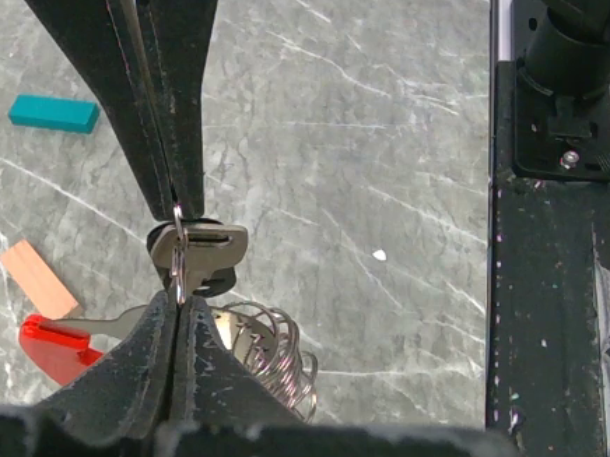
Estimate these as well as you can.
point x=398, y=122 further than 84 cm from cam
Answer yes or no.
No.
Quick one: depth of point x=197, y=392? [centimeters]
8.5 cm.
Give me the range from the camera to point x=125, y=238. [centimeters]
44.5 cm.
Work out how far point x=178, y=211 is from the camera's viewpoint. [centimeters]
13.4 cm.
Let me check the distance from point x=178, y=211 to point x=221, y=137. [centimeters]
37.0 cm.
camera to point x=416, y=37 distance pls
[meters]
0.557 m.
